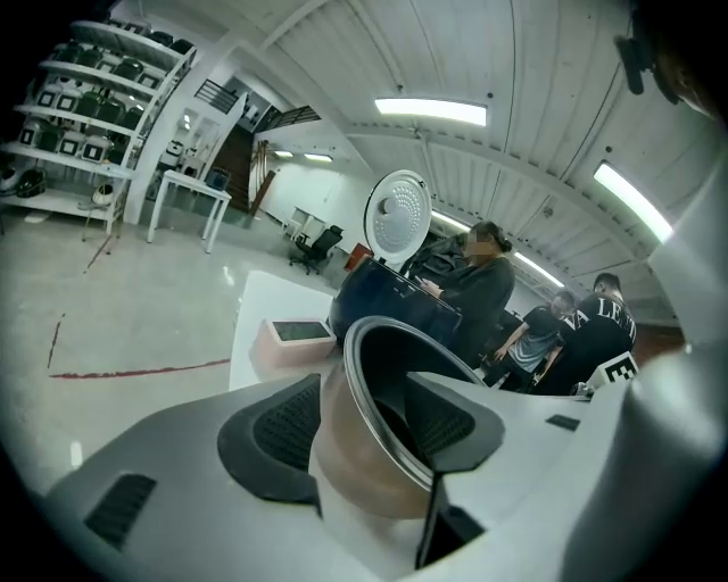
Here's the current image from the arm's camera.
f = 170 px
What's the z-distance of the point at (x=337, y=222) from the camera, in meters? Just the number. 3.81
When you look at this picture and think about how far things are from the camera, which would you say is nearer, the point at (x=437, y=383) or the point at (x=354, y=133)? point at (x=437, y=383)
Depth estimate for the point at (x=381, y=141), please. (Unit: meters) Just the number. 2.53
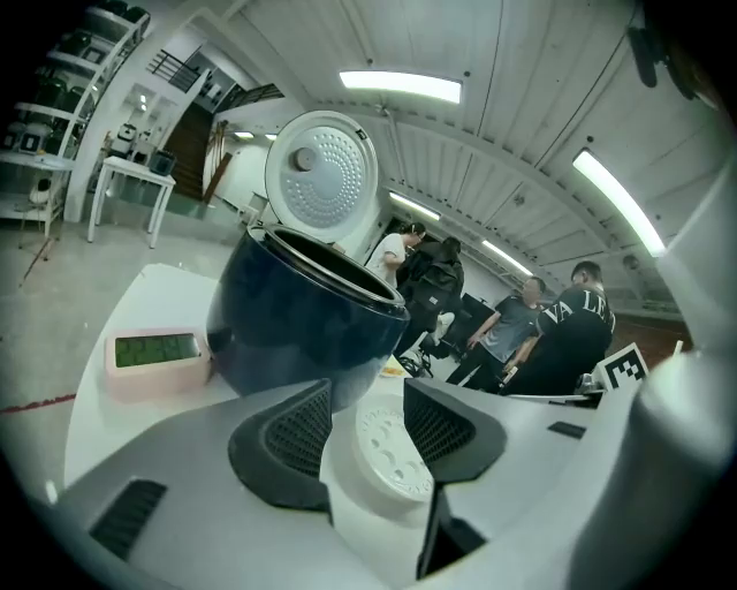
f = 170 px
What's the z-distance of the point at (x=388, y=441) from the camera, in meters? Just the number. 0.25
When you look at this picture and think about how far things are from the camera, which would you say is nearer, the point at (x=449, y=273) or the point at (x=470, y=196)? point at (x=449, y=273)
Depth estimate for the point at (x=419, y=258), please. (Unit: meters) Just the number. 1.22
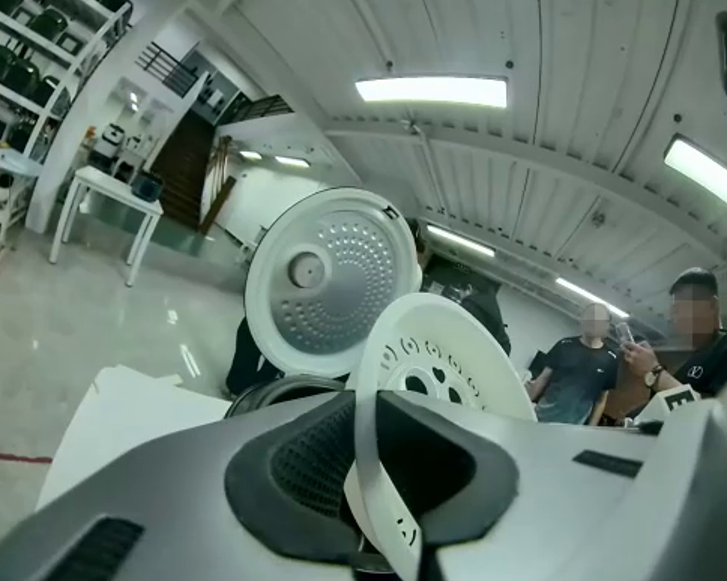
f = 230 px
What's the z-distance of the point at (x=558, y=200) from the camera, in meters? Just the number. 1.87
When you look at this picture and think about how far things are from the camera, which would you say is nearer, the point at (x=296, y=368) or the point at (x=290, y=96)? point at (x=296, y=368)
Depth estimate for the point at (x=455, y=335), please. (Unit: meters) Just the number. 0.19
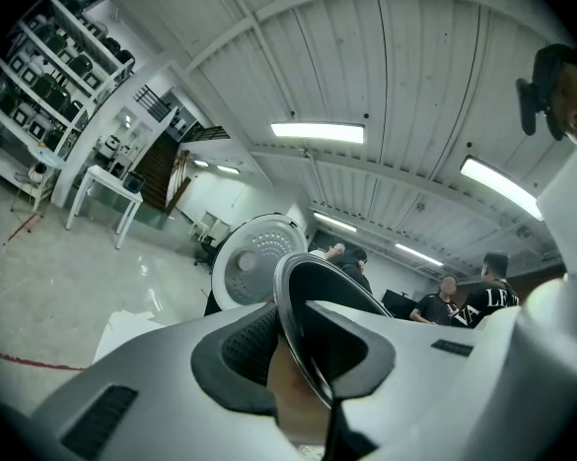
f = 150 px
What's the z-distance of the point at (x=191, y=311) from the camera, in meters? Just the number. 1.47
When you look at this picture and think about how far things are from the camera, which would you say is nearer, the point at (x=166, y=259) or the point at (x=386, y=200)? point at (x=166, y=259)
Depth estimate for the point at (x=326, y=102), please. (Unit: meters) Just the number. 1.42
